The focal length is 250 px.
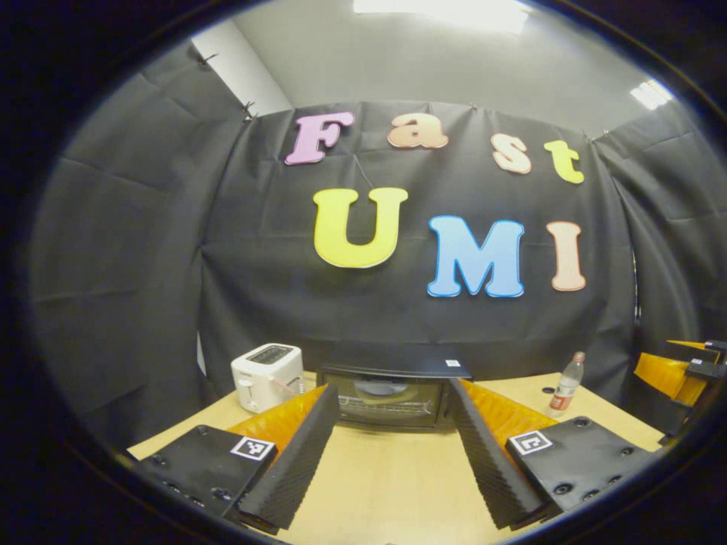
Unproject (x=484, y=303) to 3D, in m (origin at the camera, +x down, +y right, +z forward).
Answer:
(0.126, 0.425, 0.774)

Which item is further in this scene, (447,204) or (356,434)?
(447,204)

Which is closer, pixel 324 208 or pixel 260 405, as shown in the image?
pixel 260 405

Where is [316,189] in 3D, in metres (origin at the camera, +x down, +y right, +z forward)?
(-0.378, -0.196, 0.914)

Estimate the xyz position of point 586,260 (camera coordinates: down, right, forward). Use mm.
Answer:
(-67, 959, 716)

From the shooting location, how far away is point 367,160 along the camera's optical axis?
0.921 m

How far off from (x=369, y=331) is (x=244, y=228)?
68.2cm

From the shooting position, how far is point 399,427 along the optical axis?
465mm

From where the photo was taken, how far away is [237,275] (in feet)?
2.872

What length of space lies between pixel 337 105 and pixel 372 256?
99.1 centimetres

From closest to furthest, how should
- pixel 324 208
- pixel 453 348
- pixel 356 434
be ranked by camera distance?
1. pixel 356 434
2. pixel 453 348
3. pixel 324 208

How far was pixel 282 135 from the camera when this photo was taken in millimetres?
973

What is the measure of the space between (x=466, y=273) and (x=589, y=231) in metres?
0.704

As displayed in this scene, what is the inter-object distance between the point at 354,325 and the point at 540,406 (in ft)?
2.305

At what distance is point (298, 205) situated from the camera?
0.906m

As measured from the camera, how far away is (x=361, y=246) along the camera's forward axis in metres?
0.855

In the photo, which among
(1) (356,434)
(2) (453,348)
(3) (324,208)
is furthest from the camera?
(3) (324,208)

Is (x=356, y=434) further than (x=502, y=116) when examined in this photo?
No

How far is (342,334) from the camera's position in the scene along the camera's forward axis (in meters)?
0.837

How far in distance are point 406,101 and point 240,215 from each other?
1.050m

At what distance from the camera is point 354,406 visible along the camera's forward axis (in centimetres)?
49.6

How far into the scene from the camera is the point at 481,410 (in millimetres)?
91

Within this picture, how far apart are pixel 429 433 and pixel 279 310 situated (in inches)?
26.79
